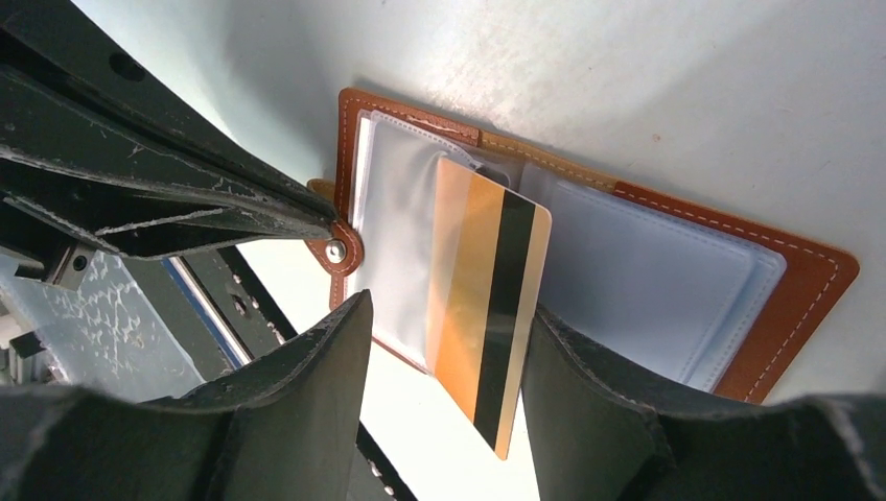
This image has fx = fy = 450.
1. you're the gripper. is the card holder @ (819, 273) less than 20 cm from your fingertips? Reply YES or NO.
YES
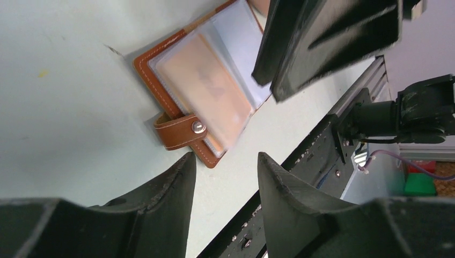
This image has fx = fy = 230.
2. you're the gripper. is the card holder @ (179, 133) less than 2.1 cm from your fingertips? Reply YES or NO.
NO
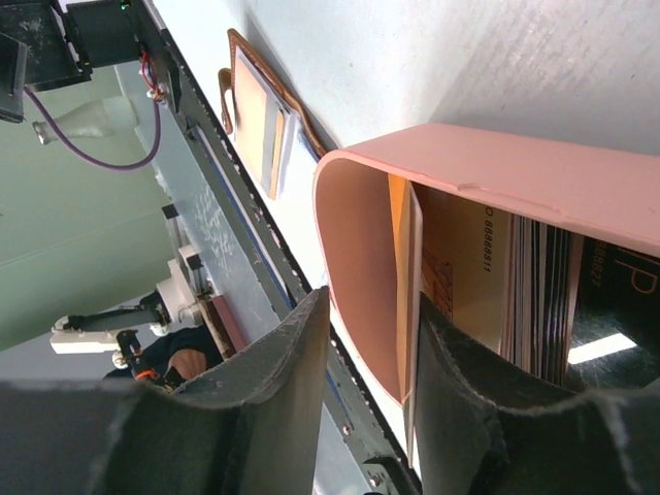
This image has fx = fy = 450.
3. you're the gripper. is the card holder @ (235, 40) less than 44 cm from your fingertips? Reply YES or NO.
YES
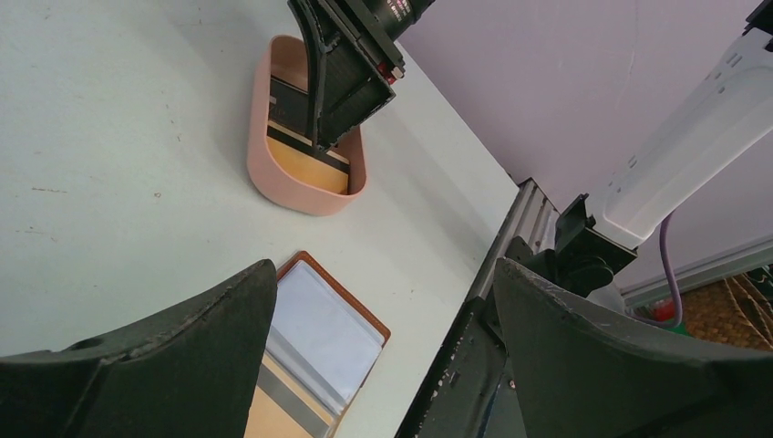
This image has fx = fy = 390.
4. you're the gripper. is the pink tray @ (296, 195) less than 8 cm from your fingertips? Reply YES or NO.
NO
